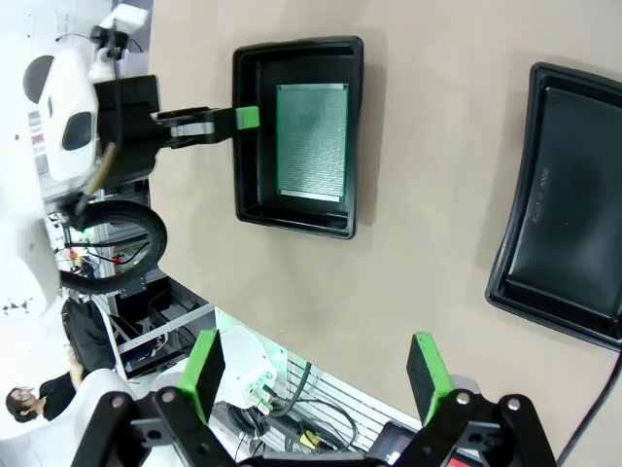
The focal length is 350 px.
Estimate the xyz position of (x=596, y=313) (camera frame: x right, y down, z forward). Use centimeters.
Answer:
(23.7, 5.9, 21.5)

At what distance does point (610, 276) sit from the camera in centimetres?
20.4

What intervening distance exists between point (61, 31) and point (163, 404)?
10.893ft

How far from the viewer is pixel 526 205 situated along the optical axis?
0.235 meters

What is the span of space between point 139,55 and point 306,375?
65.64 inches

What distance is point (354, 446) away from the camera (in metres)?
0.651

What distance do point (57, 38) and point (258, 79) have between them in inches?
119.34

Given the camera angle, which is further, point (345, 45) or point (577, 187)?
point (345, 45)

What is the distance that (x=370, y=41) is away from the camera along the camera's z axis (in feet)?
0.935

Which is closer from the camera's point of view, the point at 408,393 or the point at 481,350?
the point at 481,350

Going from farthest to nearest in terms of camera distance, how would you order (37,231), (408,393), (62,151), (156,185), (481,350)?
(156,185), (408,393), (481,350), (37,231), (62,151)

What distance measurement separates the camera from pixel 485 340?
0.957ft

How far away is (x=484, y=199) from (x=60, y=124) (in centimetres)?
32.8

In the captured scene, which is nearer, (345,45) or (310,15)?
(345,45)

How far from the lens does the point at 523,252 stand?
0.823 ft

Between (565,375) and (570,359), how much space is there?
1.8 centimetres

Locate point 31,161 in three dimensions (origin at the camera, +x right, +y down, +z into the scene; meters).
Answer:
(-0.201, -0.059, 0.187)

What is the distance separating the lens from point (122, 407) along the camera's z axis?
3.25 inches

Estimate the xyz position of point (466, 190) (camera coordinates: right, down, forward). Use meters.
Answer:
(0.132, -0.045, 0.272)

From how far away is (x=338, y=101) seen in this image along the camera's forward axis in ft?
1.015

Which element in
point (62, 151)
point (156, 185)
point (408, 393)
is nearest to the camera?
point (62, 151)

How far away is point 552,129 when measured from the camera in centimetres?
21.1

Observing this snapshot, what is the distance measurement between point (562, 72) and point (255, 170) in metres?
0.312
